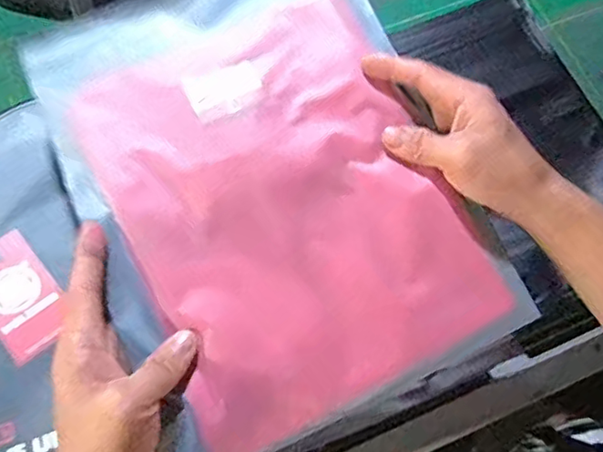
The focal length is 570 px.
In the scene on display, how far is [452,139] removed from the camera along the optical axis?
365mm

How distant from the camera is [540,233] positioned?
1.303 feet

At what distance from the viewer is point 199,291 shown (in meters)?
0.370

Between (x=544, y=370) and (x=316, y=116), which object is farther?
(x=544, y=370)

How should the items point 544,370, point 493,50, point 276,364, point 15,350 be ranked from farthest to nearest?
point 493,50 > point 544,370 > point 15,350 > point 276,364

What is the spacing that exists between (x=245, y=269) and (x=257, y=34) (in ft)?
0.584

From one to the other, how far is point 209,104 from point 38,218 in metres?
0.163

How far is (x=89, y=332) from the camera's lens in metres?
0.348

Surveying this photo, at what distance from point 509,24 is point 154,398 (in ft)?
2.085

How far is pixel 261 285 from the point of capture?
37.3 centimetres

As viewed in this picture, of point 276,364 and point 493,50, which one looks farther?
point 493,50

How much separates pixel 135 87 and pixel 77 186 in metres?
0.079

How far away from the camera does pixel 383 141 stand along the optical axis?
0.397 meters

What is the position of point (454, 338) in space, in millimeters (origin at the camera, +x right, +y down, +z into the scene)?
(105, 75, 393)

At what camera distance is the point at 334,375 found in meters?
0.378

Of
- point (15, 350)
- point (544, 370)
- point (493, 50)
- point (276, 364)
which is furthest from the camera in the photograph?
point (493, 50)

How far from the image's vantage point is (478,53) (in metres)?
0.711

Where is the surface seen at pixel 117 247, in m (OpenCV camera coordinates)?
(-0.118, 0.012, 0.379)

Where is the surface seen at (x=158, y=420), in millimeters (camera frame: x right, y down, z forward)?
(-79, 107, 340)

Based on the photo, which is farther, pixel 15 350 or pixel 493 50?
pixel 493 50

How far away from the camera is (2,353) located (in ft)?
1.380

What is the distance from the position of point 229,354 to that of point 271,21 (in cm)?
24.1

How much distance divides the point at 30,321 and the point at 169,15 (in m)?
0.246
